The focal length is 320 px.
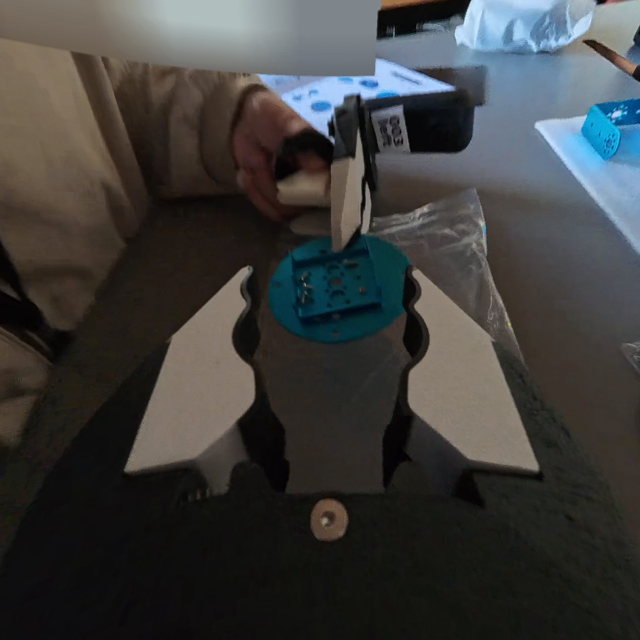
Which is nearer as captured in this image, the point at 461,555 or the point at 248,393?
the point at 461,555

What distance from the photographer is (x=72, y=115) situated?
0.775 feet

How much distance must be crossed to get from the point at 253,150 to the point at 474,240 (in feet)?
0.644

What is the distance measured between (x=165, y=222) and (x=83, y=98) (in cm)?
11.6

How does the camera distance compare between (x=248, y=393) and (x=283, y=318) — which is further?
(x=283, y=318)

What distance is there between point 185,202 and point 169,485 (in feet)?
1.158

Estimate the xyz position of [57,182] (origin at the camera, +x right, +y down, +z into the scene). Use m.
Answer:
(-0.188, -0.100, 0.231)

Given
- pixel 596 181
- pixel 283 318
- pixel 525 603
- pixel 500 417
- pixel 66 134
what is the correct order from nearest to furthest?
1. pixel 525 603
2. pixel 500 417
3. pixel 283 318
4. pixel 66 134
5. pixel 596 181

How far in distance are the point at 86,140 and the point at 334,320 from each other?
257 millimetres

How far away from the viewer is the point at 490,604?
0.139 feet

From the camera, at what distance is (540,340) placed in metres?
0.197

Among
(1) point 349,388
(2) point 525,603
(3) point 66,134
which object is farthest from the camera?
(3) point 66,134

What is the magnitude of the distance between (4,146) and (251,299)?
0.205 metres

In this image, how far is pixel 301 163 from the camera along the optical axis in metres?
0.216

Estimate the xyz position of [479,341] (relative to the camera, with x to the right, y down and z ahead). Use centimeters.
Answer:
(4.6, 0.6, 8.9)

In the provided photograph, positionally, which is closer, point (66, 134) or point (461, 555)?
point (461, 555)

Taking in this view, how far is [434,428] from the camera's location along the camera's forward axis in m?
0.067

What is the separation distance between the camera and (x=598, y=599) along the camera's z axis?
0.147 feet

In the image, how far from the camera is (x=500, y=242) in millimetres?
246

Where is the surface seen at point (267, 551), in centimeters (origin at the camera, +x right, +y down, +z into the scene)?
(-0.7, 3.4, 4.9)

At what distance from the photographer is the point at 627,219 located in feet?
0.763

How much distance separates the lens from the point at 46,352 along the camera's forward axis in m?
0.246

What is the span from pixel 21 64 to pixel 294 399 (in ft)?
0.893
